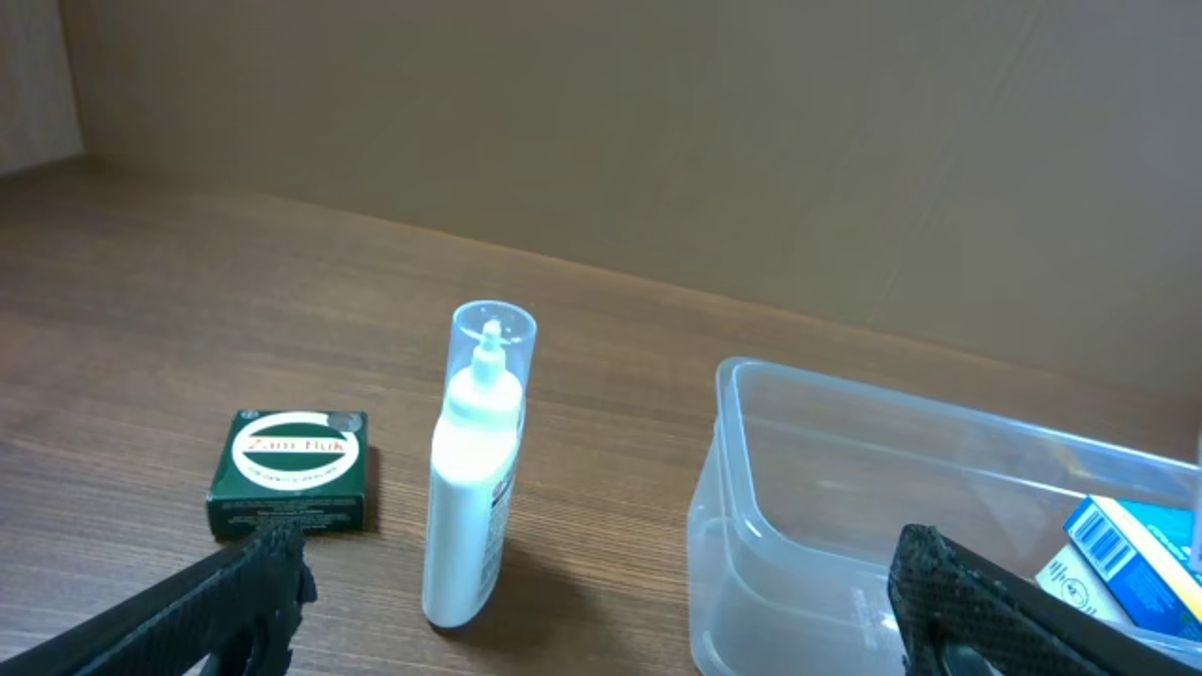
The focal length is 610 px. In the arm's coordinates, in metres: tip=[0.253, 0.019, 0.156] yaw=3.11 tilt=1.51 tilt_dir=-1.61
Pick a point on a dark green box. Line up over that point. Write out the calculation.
Dark green box: pixel (290, 479)
Going straight down, the gripper lands: below the picture
Offset right in the picture ≈ -0.112 m
Offset up in the picture ≈ 0.140 m
Picture right, in the arm's axes = (cos(yaw), sin(yaw)) = (cos(3.11), sin(3.11)) = (-1.000, 0.032)
Picture up, in the arm's axes = (-sin(yaw), cos(yaw)) = (-0.032, -1.000)
Move = offset right × picture right + offset up × picture up = -0.112 × (-1.000, 0.032) + 0.140 × (-0.032, -1.000) = (0.108, -0.144) m
Target = tip + move = (0.253, 0.019) + (0.108, -0.144) = (0.361, -0.125) m
Length of the move = √(0.108² + (-0.144)²) = 0.180 m
Lined up already (within 0.02 m)? 0.180 ≥ 0.02, so no
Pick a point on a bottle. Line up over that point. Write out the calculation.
Bottle: pixel (477, 430)
Going straight down, the gripper lands: below the picture
Offset right in the picture ≈ -0.029 m
Offset up in the picture ≈ 0.102 m
Picture right, in the arm's axes = (cos(yaw), sin(yaw)) = (cos(3.11), sin(3.11)) = (-1.000, 0.032)
Picture up, in the arm's axes = (-sin(yaw), cos(yaw)) = (-0.032, -1.000)
Move = offset right × picture right + offset up × picture up = -0.029 × (-1.000, 0.032) + 0.102 × (-0.032, -1.000) = (0.026, -0.103) m
Target = tip + move = (0.253, 0.019) + (0.026, -0.103) = (0.279, -0.084) m
Length of the move = √(0.026² + (-0.103)²) = 0.106 m
Lined up already (within 0.02 m)? 0.106 ≥ 0.02, so no
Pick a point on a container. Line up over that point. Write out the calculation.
Container: pixel (846, 460)
Going straight down, the gripper lands: below the picture
Offset right in the picture ≈ 0.160 m
Offset up in the picture ≈ 0.187 m
Picture right, in the arm's axes = (cos(yaw), sin(yaw)) = (cos(3.11), sin(3.11)) = (-1.000, 0.032)
Picture up, in the arm's axes = (-sin(yaw), cos(yaw)) = (-0.032, -1.000)
Move = offset right × picture right + offset up × picture up = 0.160 × (-1.000, 0.032) + 0.187 × (-0.032, -1.000) = (-0.166, -0.182) m
Target = tip + move = (0.253, 0.019) + (-0.166, -0.182) = (0.087, -0.163) m
Length of the move = √((-0.166)² + (-0.182)²) = 0.246 m
Lined up already (within 0.02 m)? 0.246 ≥ 0.02, so no
